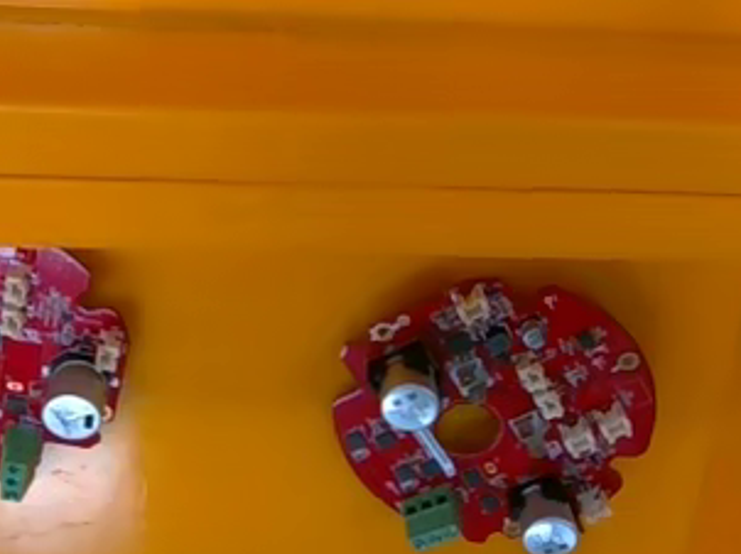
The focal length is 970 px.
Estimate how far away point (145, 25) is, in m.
0.239
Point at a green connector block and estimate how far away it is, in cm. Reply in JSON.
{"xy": [430, 518], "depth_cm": 28.8}
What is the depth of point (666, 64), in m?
0.233
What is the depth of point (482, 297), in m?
0.262
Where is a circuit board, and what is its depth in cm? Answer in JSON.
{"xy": [553, 383], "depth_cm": 27.2}
